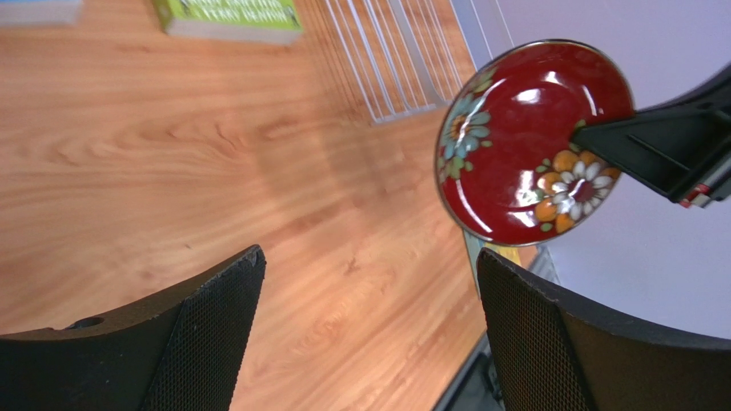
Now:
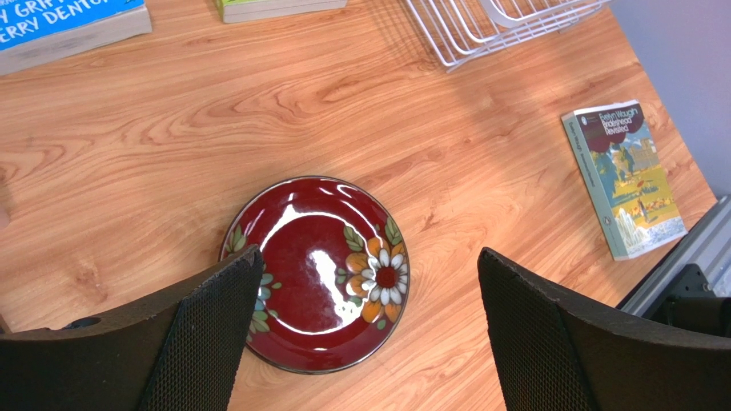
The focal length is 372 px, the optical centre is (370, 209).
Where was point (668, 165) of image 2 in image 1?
hidden
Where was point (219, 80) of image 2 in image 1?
[155, 97]
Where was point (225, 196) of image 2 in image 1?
[154, 233]
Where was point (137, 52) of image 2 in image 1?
[50, 44]
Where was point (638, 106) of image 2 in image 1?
hidden
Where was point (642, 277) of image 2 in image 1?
hidden
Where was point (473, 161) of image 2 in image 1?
[388, 210]
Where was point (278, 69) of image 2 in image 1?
[221, 97]
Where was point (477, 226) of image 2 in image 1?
[388, 270]
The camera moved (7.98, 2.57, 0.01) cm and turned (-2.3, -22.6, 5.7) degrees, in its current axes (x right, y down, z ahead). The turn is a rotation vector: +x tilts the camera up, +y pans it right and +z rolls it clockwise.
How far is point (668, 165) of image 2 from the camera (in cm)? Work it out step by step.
Match in image 1: hidden, so can't triangulate
Depth: about 56.1 cm
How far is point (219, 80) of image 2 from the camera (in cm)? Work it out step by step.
Match in image 1: (155, 97)
Lens distortion: small
Corrected for the turn = (155, 97) rotated by (2.3, 22.6, -5.7) degrees = (311, 109)
Disparity in x = 311 - 219 = 92 px
Pixels from centre = 311 - 370 = -59 px
Depth = (focal length * move right - pixels from centre * move ahead) / disparity = (372 * 7.98 - (-59) * 0.01) / 92 = (2968.56 - (-0.59)) / 92 = 2969.15 / 92 = 32.3 cm
